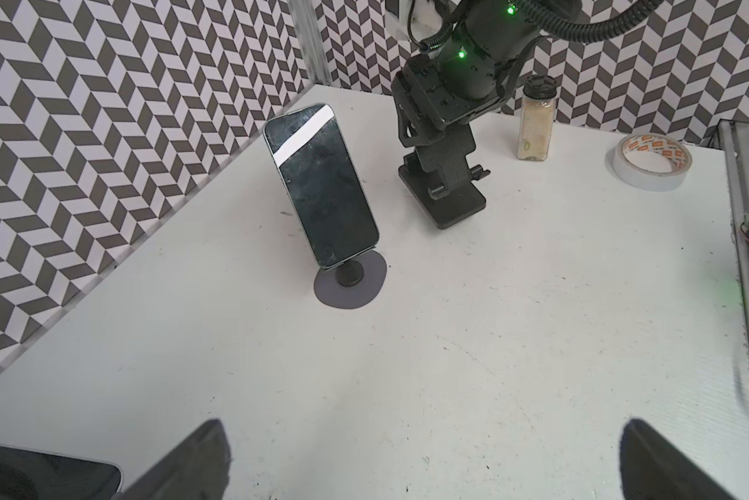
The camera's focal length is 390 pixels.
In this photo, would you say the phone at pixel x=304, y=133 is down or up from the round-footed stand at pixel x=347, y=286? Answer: up
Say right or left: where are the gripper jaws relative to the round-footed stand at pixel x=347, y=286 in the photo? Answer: right
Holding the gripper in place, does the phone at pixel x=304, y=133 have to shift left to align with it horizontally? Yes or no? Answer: no
